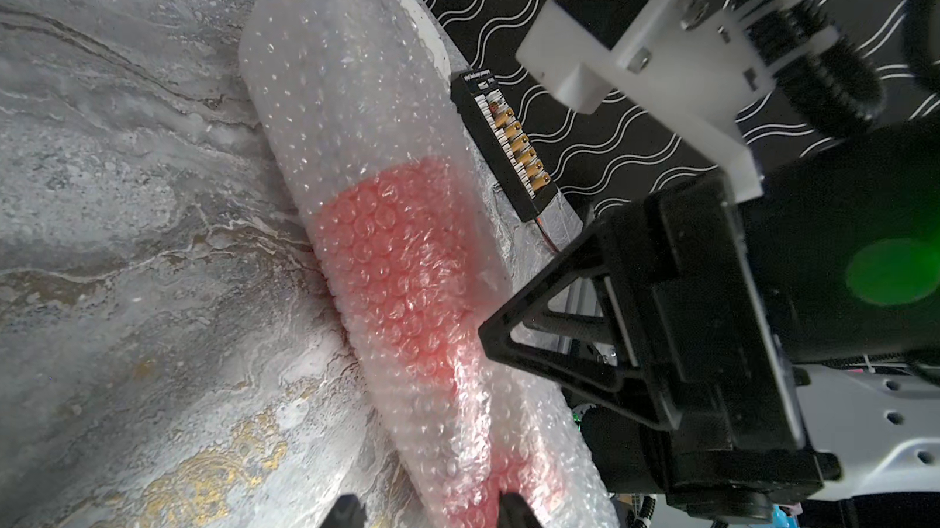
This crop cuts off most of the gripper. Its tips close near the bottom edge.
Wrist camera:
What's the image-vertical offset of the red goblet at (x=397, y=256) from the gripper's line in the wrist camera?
up 0.025 m
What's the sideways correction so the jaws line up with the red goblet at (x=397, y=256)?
left 0.017 m
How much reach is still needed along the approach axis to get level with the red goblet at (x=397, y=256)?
0.106 m
